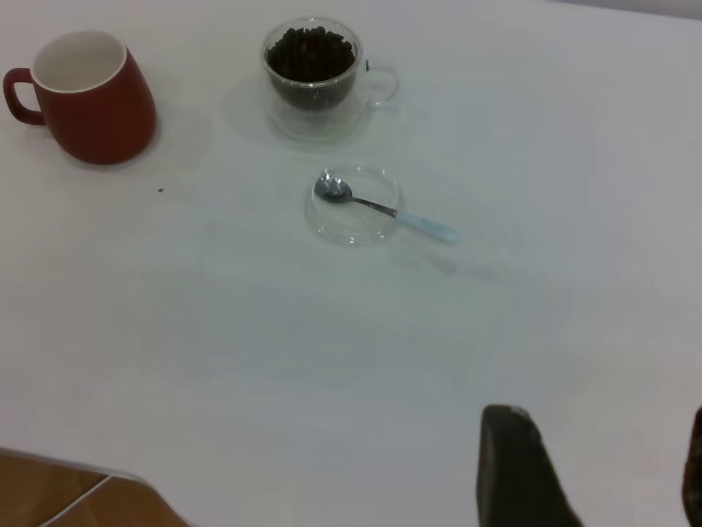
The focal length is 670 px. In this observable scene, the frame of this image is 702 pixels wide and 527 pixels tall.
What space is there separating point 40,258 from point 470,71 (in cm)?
43.4

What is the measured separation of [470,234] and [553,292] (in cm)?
8.3

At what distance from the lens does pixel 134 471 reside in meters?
0.46

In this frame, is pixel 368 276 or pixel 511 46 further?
pixel 511 46

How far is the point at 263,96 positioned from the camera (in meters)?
0.65

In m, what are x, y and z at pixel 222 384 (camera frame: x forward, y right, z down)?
(0.493, -0.091, 0.085)

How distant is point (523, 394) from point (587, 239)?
15.4 centimetres

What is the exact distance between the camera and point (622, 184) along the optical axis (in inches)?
23.24

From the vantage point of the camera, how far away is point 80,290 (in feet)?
1.76

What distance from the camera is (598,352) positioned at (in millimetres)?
506

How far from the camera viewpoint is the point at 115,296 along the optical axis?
1.745 ft

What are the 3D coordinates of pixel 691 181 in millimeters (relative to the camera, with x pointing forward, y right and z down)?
(592, 305, -78)

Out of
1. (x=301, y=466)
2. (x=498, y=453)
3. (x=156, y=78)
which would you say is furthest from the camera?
(x=156, y=78)

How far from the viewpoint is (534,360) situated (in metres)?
0.50

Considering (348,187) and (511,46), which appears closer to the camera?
(348,187)

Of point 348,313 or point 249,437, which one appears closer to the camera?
point 249,437

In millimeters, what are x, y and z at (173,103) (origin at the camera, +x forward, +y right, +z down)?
(644, -164, -160)

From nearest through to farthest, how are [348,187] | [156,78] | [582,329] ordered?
[582,329] → [348,187] → [156,78]

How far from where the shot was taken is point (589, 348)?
0.51 metres

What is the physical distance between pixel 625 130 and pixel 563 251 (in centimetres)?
15.7

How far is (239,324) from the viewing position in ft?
1.70

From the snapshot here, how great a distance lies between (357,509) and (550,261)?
25.2 cm

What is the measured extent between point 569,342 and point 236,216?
11.41 inches
